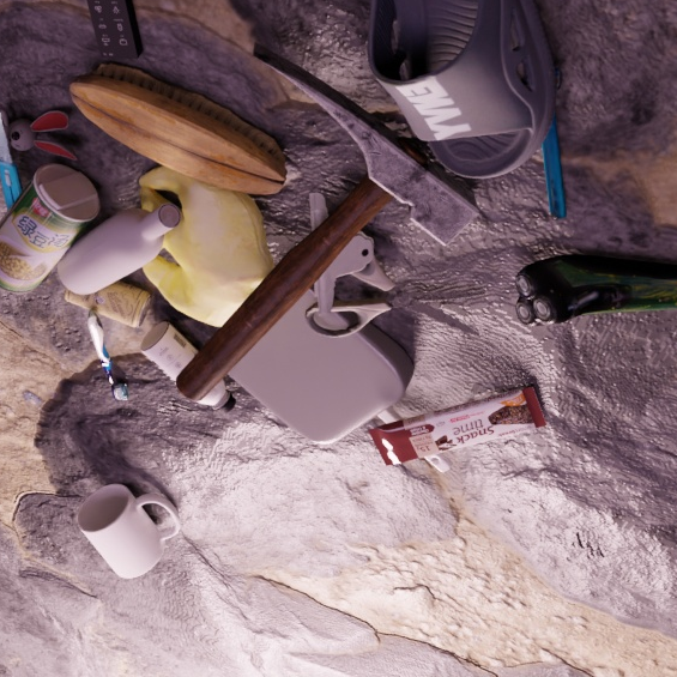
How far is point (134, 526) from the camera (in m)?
1.308
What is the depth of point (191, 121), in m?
0.895
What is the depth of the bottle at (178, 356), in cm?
112.5
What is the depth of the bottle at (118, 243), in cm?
98.7
